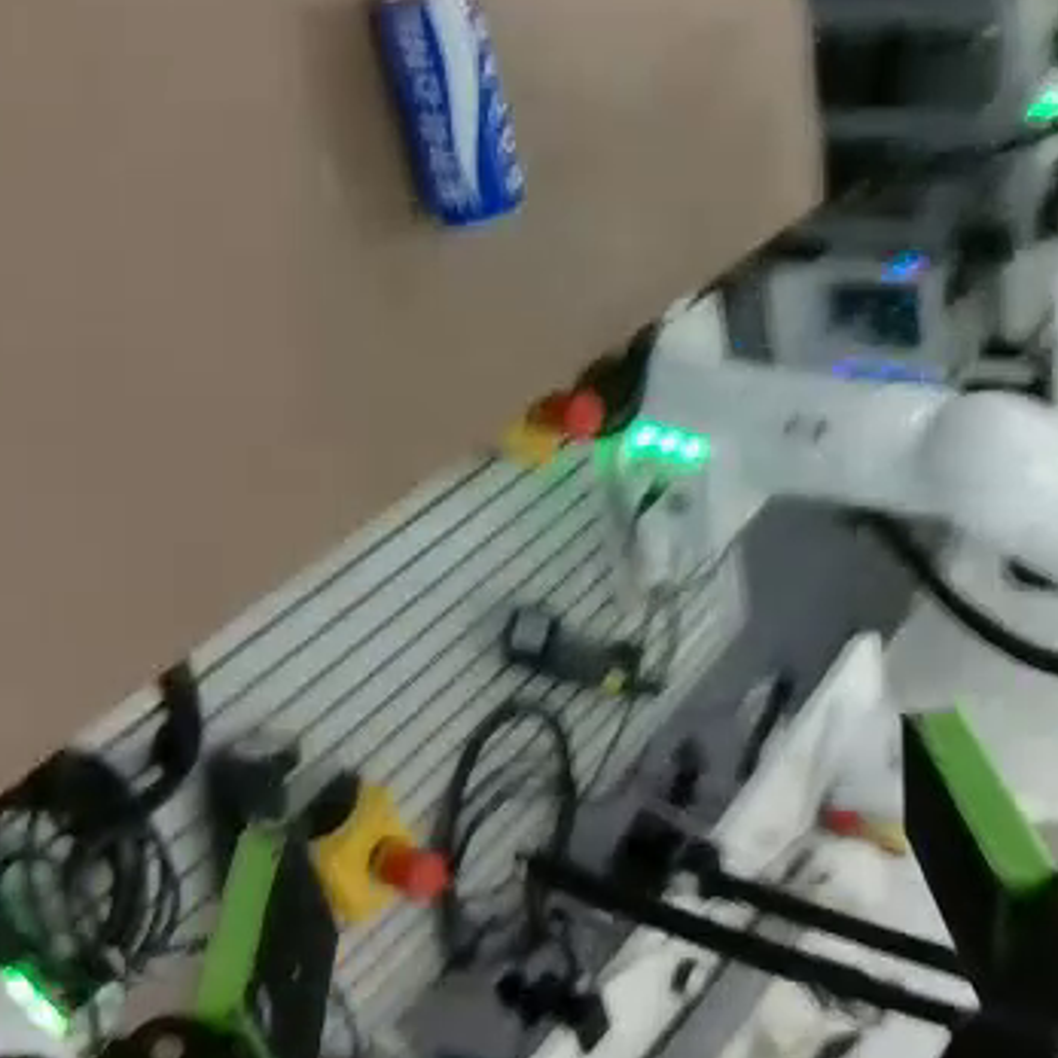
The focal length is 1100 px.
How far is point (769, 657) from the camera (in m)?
3.229
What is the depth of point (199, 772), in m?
0.667
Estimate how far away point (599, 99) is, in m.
0.693
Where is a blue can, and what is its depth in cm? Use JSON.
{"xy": [431, 32], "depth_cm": 52.5}
